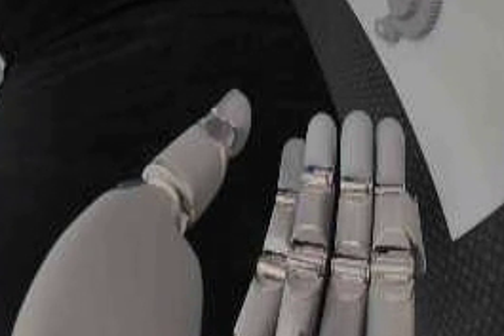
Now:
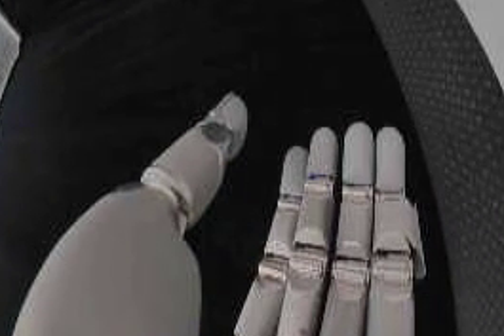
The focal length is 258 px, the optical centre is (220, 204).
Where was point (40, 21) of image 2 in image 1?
[24, 53]
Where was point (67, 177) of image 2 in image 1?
[42, 209]
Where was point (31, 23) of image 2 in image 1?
[16, 52]
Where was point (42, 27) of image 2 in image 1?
[25, 58]
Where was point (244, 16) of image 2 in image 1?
[219, 70]
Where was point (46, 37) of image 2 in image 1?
[29, 68]
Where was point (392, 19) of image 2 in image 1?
[343, 88]
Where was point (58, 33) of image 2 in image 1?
[41, 64]
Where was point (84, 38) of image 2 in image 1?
[67, 74]
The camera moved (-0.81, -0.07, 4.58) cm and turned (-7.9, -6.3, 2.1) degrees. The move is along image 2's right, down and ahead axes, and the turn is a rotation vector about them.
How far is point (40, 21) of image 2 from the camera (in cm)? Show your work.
Match in image 1: (24, 53)
Lens distortion: too large to triangulate
Depth by eye ≈ 132.3 cm
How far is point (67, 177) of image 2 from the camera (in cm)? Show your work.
Match in image 1: (42, 209)
Lens distortion: too large to triangulate
Depth by eye ≈ 89.5 cm
